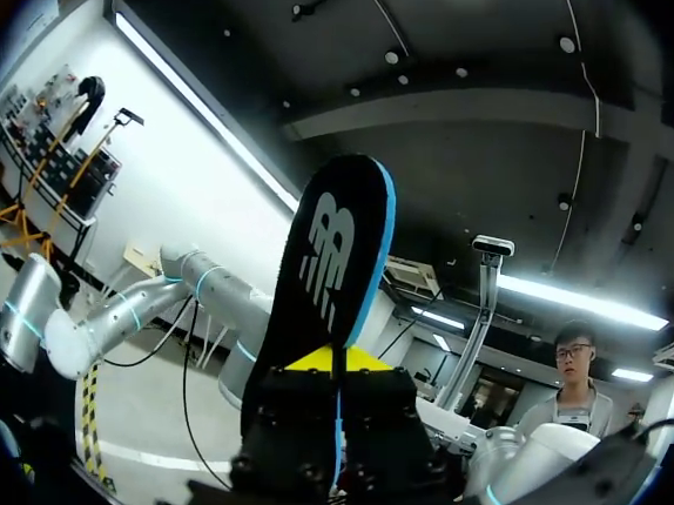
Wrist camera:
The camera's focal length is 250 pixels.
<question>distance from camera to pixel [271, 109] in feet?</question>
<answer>9.0 ft.</answer>
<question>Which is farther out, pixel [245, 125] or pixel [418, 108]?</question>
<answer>Pixel [245, 125].</answer>
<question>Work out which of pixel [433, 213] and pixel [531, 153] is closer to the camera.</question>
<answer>Pixel [531, 153].</answer>
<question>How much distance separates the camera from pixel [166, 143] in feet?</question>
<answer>7.2 ft.</answer>
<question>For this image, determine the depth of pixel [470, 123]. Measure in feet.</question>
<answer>6.0 ft.</answer>
